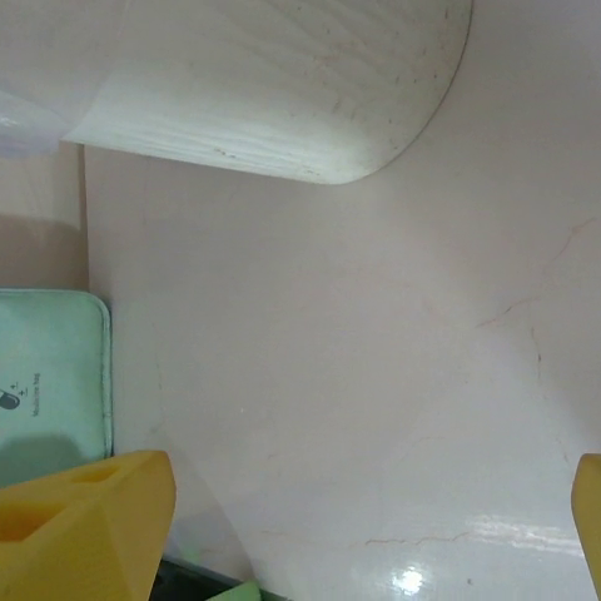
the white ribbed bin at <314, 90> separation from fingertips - 22.5 cm
